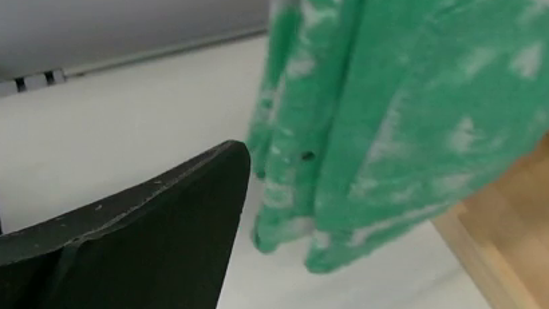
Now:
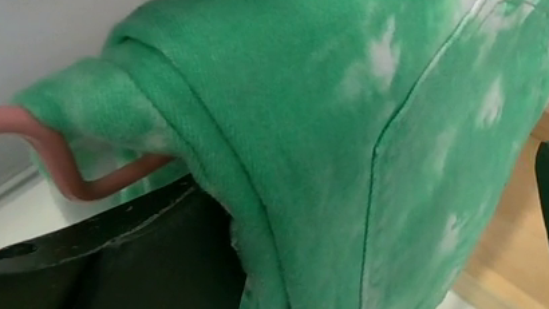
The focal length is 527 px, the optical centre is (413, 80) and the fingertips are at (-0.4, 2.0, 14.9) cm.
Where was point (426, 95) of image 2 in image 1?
[477, 12]
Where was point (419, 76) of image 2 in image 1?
out of view
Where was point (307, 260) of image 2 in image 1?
[367, 43]
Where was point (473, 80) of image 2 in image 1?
[515, 29]
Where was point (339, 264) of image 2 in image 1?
[383, 68]
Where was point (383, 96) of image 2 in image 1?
out of view
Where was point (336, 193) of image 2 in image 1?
[400, 25]
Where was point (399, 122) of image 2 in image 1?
[453, 14]
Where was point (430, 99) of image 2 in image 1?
[478, 17]
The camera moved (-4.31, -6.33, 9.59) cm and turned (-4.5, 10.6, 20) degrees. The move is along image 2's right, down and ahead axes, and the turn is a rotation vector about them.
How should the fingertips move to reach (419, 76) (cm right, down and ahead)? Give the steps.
Match in image 1: out of view, so can't triangulate
Depth by eye ≈ 15.5 cm
Right of the camera = (x - centre x) · depth / focal length = (419 - 413) · 15.5 / 527 = 0.2 cm
Down from the camera = (y - centre y) · depth / focal length = (76 - 80) · 15.5 / 527 = -0.1 cm
Offset = (right, down, depth) - fingertips = (0.2, -0.1, 15.5) - (-0.4, 2.0, 14.9) = (0.6, -2.1, 0.6) cm
Would closing now pinch that exact spot? no
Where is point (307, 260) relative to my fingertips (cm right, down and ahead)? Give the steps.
Match in image 1: (367, 43)
Lens distortion: small
With the camera's turn undone = (367, 43) rotated by (4.5, -10.6, -20) degrees = (249, 36)
Parallax in y = 36 - 260 = -224 px
Pixels from centre = 36 - 80 = -44 px
Depth = (focal length · move down - pixels from centre · move ahead) / parallax = (527 · (-6.33) - (-44) · 9.59) / (-224) = (-3335.91 - (-421.96)) / (-224) = -2913.95 / (-224) = 13.0 cm
Right of the camera = (x - centre x) · depth / focal length = (307 - 413) · 13.0 / 527 = -2.6 cm
Down from the camera = (y - centre y) · depth / focal length = (260 - 80) · 13.0 / 527 = 4.4 cm
Offset = (right, down, depth) - fingertips = (-2.6, 4.4, 13.0) - (-0.4, 2.0, 14.9) = (-2.2, 2.4, -1.9) cm
Would closing now pinch that exact spot? maybe
